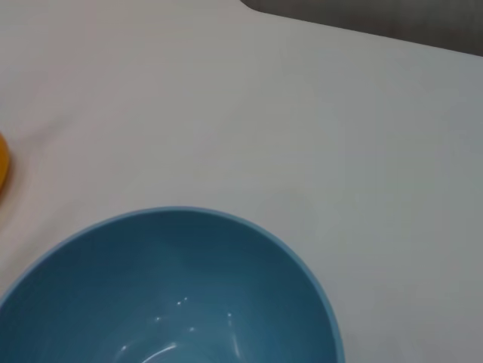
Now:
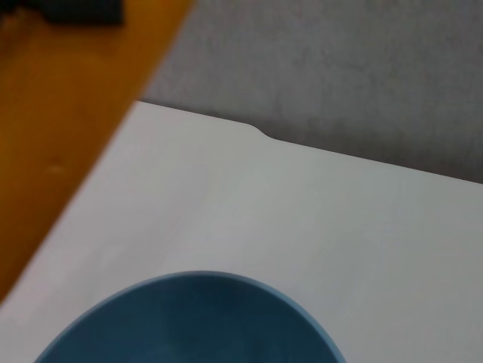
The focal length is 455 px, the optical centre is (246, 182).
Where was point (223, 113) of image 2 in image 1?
out of view
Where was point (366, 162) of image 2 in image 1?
[357, 35]
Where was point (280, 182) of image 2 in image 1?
[262, 57]
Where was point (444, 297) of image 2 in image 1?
[431, 171]
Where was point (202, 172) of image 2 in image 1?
[176, 47]
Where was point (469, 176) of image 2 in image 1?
[467, 51]
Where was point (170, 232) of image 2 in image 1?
[140, 109]
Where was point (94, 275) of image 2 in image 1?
[57, 153]
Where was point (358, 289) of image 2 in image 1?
[340, 164]
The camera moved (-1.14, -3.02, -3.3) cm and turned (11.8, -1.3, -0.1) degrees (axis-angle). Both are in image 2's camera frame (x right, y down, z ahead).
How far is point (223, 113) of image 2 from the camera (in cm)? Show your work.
Match in image 1: out of view, so can't triangulate
Estimated depth ~ 70.7 cm
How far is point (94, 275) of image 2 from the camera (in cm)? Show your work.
Match in image 1: (57, 153)
Lens distortion: small
With the camera's turn undone = (57, 153) rotated by (-11.8, 1.3, 0.1) degrees = (68, 247)
Shift in y = 247 - 275 = -28 px
Pixels from centre = 247 - 182 = 65 px
Depth = (focal length * move down - pixels from centre * move ahead) / shift = (455 * (-3.02) - 65 * (-3.3)) / (-28) = (-1374.1 - (-214.5)) / (-28) = -1159.6 / (-28) = 41.4 cm
